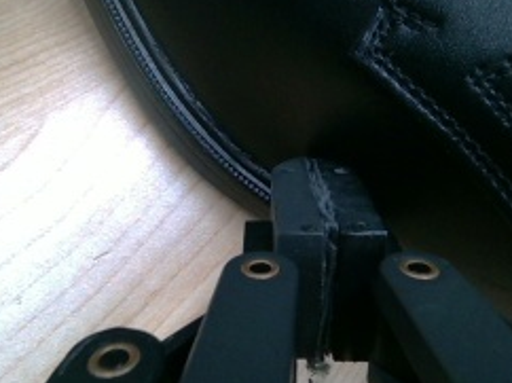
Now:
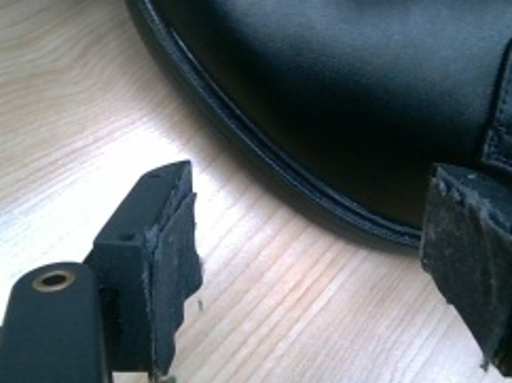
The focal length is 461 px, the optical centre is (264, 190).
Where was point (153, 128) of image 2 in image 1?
[89, 52]
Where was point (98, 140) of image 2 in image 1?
[15, 64]
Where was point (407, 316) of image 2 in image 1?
hidden
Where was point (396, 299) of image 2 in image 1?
hidden
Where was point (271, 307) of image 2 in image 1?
hidden
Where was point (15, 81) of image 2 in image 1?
out of view
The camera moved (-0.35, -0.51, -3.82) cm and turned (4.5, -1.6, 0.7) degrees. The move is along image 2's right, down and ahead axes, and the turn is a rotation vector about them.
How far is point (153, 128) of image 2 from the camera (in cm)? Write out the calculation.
Match in image 1: (89, 52)
Lens distortion: small
With the camera's turn undone = (89, 52) rotated by (-4.5, 1.6, -0.7) degrees = (105, 94)
Parallax in x = 105 − 153 = -48 px
Pixels from centre = 105 − 264 = -159 px
Depth = (focal length × move right − pixels from centre × move ahead) ÷ parallax = (461 × (-0.35) − (-159) × (-3.82)) ÷ (-48) = (-161.35 − 607.38) ÷ (-48) = -768.73 ÷ (-48) = 16.0 cm
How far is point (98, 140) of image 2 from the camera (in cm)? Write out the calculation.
Match in image 1: (15, 64)
Lens distortion: small
With the camera's turn undone = (15, 64) rotated by (-4.5, 1.6, -0.7) degrees = (34, 107)
Parallax in x = 34 − 98 = -64 px
Pixels from centre = 34 − 264 = -230 px
Depth = (focal length × move right − pixels from centre × move ahead) ÷ parallax = (461 × (-0.35) − (-230) × (-3.82)) ÷ (-64) = (-161.35 − 878.6) ÷ (-64) = -1039.95 ÷ (-64) = 16.2 cm
